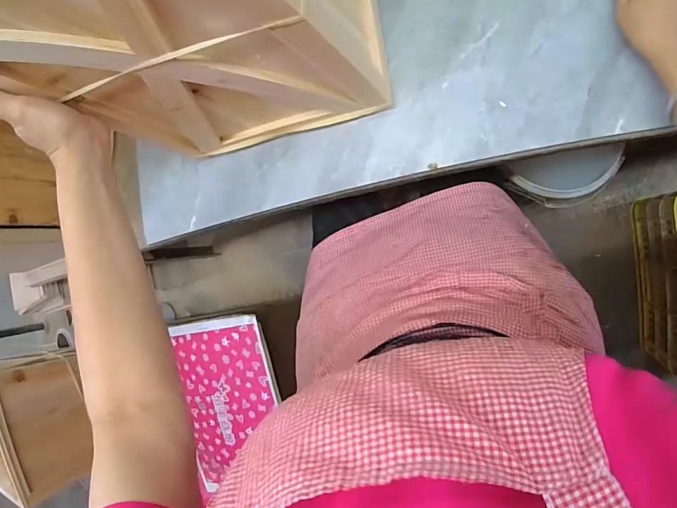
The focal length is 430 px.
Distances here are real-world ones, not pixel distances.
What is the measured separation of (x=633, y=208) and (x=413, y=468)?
3.317 feet

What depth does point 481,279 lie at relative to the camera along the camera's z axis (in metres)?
0.491

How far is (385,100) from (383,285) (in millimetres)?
234

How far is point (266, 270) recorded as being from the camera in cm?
125.9

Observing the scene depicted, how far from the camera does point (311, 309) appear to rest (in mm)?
587

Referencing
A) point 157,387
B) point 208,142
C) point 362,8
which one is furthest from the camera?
point 208,142

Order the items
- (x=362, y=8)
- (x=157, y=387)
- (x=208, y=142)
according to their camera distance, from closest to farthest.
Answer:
(x=157, y=387) → (x=362, y=8) → (x=208, y=142)

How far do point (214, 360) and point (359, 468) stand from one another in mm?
741

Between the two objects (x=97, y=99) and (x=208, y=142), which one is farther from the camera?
(x=208, y=142)

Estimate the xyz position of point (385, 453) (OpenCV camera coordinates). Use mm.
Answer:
(20, 92, 182)

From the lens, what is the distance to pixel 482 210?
533mm

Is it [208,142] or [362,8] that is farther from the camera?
[208,142]

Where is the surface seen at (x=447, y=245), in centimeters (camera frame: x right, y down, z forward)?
(13.4, -1.1, 52.1)

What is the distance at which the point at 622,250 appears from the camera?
92.0 cm

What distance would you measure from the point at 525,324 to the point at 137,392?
14.21 inches

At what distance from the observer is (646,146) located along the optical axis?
811mm

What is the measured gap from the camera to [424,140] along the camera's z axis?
420mm

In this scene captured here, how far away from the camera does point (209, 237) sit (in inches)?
52.78

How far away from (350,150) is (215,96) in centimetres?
15.4

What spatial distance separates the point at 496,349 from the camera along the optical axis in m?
0.242

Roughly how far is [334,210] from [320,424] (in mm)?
448

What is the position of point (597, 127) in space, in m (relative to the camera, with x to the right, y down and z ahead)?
(0.252, -0.128, 0.354)
